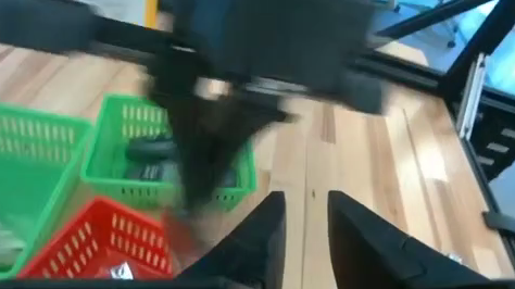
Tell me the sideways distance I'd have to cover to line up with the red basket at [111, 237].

left by 15.5 centimetres

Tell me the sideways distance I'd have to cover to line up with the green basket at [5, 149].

left by 27.5 centimetres

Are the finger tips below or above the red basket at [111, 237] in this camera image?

above

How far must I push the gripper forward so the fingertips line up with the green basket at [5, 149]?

21.7 centimetres

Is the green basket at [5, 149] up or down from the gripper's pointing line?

down

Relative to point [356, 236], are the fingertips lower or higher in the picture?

higher

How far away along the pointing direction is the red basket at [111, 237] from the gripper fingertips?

15.7 centimetres

